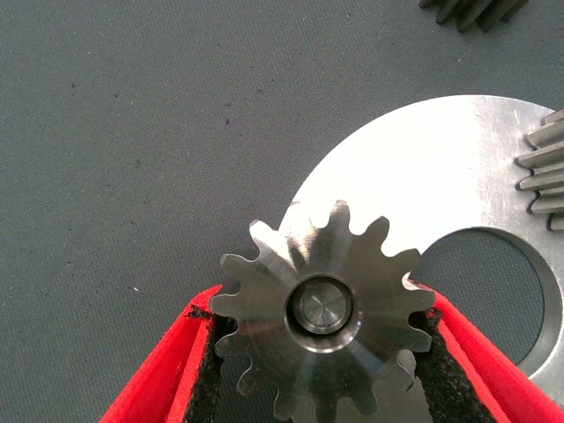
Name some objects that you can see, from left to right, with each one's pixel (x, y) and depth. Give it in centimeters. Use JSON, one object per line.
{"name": "grey metal gear", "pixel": [322, 315], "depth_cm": 7.7}
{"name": "flat metal ring", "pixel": [435, 168], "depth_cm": 10.5}

